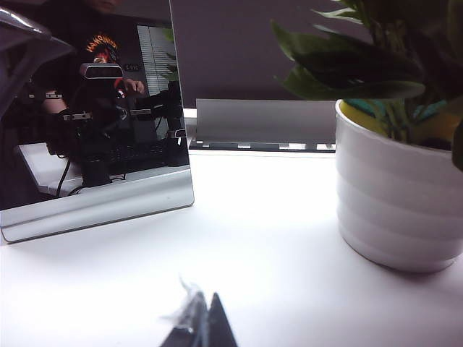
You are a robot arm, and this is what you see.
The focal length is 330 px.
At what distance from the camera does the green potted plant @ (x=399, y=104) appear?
Judging by eye, the green potted plant @ (x=399, y=104) is 21.7 centimetres from the camera.
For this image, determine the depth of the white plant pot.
The picture puts the white plant pot at a depth of 26.2 centimetres.
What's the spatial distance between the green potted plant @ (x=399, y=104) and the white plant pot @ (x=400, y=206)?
The actual distance between the green potted plant @ (x=399, y=104) and the white plant pot @ (x=400, y=206) is close to 8.7 centimetres.
